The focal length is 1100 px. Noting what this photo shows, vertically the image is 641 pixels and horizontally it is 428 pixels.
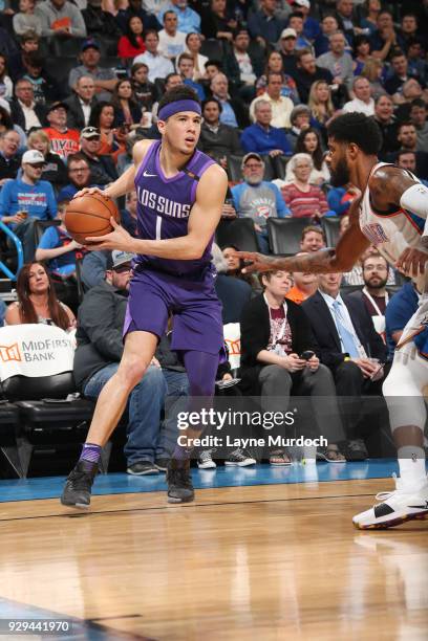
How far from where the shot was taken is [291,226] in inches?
420

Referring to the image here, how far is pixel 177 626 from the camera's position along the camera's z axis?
317 centimetres

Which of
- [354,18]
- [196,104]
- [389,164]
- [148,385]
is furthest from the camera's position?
[354,18]

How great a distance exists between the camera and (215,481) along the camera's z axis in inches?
274

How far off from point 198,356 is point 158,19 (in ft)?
32.9

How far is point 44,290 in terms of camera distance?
814cm

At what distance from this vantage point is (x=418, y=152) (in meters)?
13.3

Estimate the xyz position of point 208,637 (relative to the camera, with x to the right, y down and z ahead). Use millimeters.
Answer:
(-16, 876, 3031)

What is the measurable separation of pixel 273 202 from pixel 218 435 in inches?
148

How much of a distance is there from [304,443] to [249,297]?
4.82 feet

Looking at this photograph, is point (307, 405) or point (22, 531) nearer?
point (22, 531)

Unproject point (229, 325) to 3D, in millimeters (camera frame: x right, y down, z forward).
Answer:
(120, 37, 8695)

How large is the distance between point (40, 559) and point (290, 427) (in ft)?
13.6

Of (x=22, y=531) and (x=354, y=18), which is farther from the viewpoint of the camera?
(x=354, y=18)

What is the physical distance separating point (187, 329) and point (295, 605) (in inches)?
103

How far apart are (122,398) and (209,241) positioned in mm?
934

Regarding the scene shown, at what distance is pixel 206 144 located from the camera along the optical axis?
12406 mm

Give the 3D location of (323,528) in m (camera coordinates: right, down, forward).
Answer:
(0.49, 0.94, 4.94)

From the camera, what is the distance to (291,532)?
4.85 metres

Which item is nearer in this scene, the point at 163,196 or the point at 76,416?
the point at 163,196

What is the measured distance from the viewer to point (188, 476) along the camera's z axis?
5.96 meters

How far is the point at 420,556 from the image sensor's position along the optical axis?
419 centimetres

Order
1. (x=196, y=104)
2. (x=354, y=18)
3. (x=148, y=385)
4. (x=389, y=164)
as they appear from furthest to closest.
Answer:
(x=354, y=18) → (x=148, y=385) → (x=196, y=104) → (x=389, y=164)
